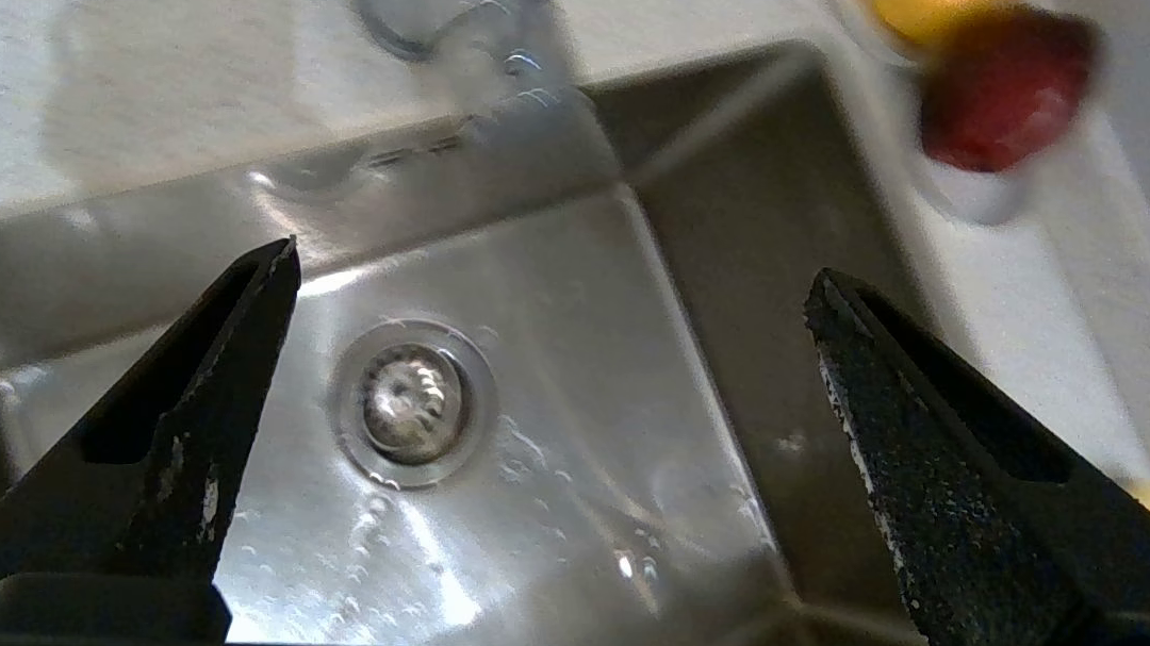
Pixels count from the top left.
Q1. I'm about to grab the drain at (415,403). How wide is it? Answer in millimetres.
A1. 119mm

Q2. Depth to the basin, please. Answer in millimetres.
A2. 570mm

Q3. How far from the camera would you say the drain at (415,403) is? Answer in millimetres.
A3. 488mm

